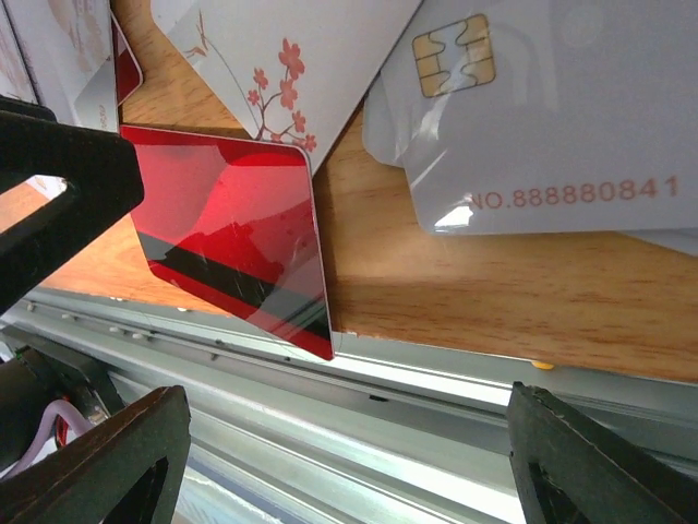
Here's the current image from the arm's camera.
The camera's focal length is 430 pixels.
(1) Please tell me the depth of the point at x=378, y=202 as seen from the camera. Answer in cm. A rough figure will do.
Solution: about 8 cm
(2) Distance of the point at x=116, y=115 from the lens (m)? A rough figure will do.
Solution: about 0.12 m
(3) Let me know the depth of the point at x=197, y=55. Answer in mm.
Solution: about 88 mm
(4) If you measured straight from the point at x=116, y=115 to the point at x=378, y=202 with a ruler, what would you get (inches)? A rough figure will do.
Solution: about 3 in
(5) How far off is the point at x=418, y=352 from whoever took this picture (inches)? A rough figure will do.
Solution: about 5 in
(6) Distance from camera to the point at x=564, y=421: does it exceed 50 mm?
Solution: yes
